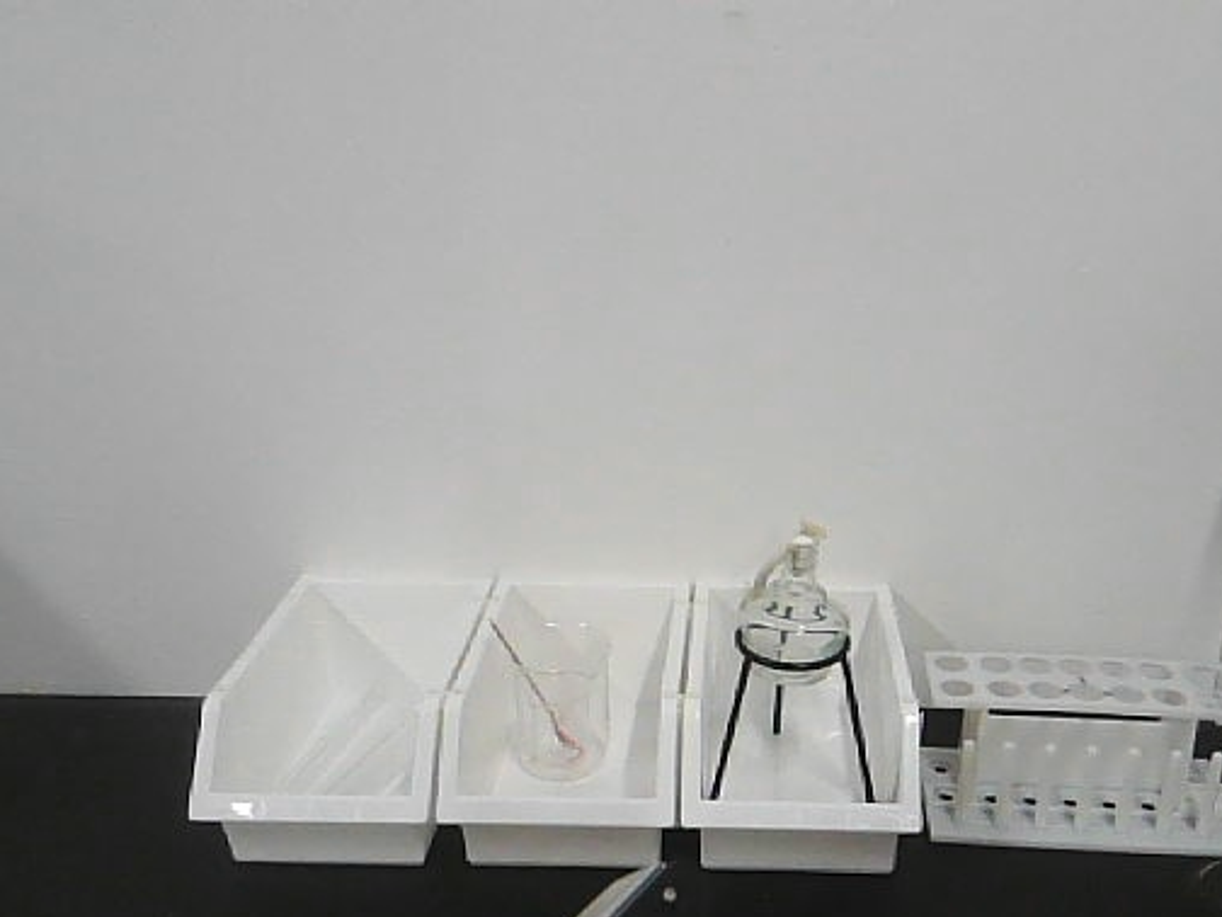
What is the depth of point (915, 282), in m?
0.848
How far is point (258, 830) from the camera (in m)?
0.797
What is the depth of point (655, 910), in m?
0.460
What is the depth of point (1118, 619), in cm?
95.4
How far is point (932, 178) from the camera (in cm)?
82.0
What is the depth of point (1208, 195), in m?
0.824
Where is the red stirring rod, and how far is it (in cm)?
(570, 741), 92.1 cm
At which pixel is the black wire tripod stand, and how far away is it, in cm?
(842, 661), 95.3 cm
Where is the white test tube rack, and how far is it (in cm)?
(1070, 750), 86.5 cm
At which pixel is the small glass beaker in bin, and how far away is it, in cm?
(566, 668), 96.5 cm
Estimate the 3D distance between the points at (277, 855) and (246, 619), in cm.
25.0
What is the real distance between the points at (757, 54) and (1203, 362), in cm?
38.8
